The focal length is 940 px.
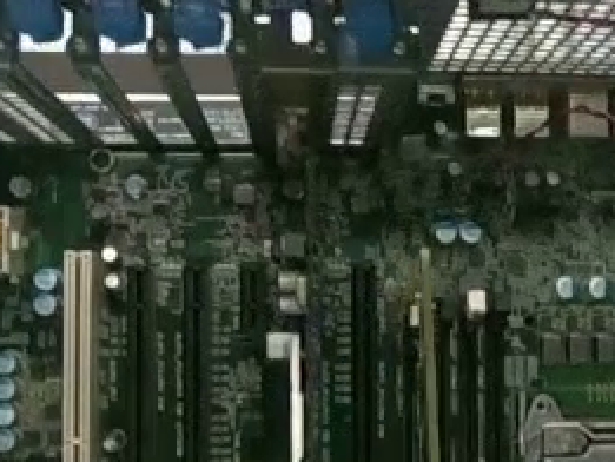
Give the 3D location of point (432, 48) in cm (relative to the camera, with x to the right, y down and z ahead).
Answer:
(3.8, -5.5, 28.5)

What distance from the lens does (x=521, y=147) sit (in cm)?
35.2

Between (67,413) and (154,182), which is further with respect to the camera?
(154,182)

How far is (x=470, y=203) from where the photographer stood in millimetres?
352

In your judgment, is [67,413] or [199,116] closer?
[199,116]

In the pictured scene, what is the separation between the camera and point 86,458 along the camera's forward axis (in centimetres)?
32.7

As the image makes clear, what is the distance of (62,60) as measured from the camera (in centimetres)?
25.0

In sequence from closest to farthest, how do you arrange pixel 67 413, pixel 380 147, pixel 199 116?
1. pixel 199 116
2. pixel 67 413
3. pixel 380 147

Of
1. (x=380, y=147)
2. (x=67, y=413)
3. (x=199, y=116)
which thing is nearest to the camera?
(x=199, y=116)

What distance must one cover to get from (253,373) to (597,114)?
15.5cm

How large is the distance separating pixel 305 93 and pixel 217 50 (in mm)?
34

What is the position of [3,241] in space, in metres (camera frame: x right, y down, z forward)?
(-0.103, 0.004, 0.326)

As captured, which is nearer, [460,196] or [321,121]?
[321,121]

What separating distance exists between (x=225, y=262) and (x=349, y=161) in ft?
0.197

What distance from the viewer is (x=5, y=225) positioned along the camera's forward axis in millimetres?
327

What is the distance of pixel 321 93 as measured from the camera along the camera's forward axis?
269 mm

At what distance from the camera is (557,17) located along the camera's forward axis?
244 millimetres

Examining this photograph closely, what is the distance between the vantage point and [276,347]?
0.939 feet

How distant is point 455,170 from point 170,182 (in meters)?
0.106

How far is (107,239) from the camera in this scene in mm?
350

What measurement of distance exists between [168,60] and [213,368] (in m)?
0.136

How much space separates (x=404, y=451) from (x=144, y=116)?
0.151 m

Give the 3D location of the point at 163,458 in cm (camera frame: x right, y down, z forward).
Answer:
(-5.2, 8.3, 34.1)
